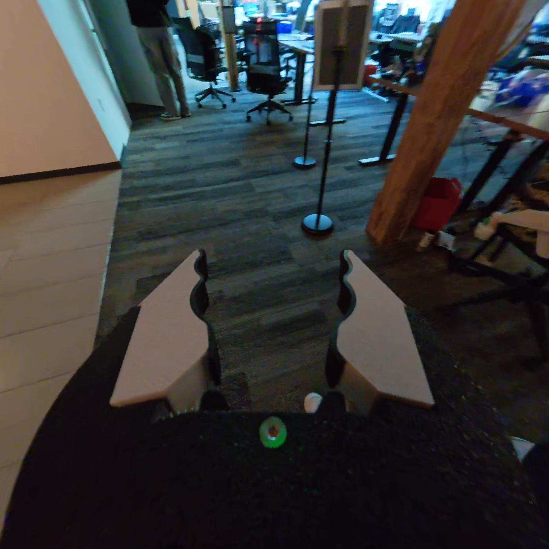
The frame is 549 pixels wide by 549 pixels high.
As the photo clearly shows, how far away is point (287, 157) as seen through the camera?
102.15 inches

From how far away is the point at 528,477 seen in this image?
1.006ft

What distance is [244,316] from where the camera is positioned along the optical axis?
1.275 meters

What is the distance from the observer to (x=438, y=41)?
97.1 cm

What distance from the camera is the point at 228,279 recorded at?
4.746 ft

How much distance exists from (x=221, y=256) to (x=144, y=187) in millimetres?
1257

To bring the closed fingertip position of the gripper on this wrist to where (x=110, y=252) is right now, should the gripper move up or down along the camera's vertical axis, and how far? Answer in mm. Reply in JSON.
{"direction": "up", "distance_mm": 136}

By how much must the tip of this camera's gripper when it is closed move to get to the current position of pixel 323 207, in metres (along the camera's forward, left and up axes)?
(1.813, -0.421, 0.555)

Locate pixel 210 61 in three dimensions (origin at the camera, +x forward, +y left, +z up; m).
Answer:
(3.396, 0.938, 3.138)

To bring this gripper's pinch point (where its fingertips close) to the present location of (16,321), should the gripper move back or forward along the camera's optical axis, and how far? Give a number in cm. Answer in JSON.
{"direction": "forward", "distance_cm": 108.4}

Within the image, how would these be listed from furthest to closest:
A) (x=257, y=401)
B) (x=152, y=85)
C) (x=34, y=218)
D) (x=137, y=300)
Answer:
1. (x=152, y=85)
2. (x=34, y=218)
3. (x=137, y=300)
4. (x=257, y=401)

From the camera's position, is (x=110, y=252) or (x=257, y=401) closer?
(x=257, y=401)

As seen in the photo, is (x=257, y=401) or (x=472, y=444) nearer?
(x=472, y=444)

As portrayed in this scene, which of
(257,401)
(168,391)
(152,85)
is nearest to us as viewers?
(168,391)

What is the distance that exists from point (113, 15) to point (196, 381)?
5153 millimetres

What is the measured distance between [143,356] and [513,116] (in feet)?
6.422

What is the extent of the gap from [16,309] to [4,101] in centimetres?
176.3

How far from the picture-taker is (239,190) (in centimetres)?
213.5

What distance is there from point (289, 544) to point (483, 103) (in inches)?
85.14

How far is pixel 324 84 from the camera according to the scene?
3.893 feet

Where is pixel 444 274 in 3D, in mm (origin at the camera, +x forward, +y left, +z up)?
(1474, -1089, -3)

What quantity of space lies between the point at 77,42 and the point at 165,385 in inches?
132.31

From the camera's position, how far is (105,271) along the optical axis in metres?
1.471

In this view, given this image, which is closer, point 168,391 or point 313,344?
point 168,391

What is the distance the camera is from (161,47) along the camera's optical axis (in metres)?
2.886

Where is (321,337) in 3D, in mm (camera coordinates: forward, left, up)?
(1196, -244, -327)

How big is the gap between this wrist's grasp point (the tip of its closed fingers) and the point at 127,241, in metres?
1.859
